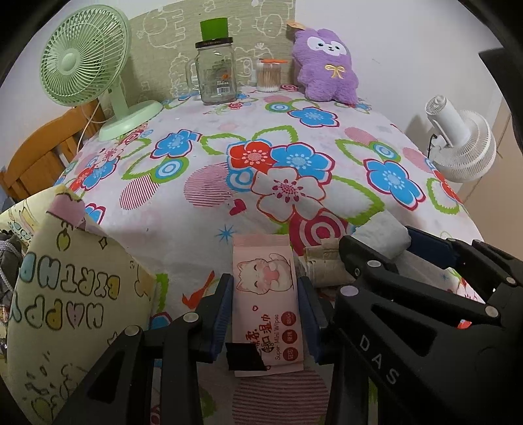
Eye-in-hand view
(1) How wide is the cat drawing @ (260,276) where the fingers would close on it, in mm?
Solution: roughly 23 millimetres
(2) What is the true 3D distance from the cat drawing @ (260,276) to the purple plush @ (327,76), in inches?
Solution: About 15.7 inches, straight-line.
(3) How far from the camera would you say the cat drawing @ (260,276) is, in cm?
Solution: It's roughly 12.1 centimetres from the lens.
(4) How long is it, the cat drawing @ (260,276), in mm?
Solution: It measures roughly 33 millimetres.
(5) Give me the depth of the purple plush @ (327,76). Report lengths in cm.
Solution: 30.0 centimetres from the camera.
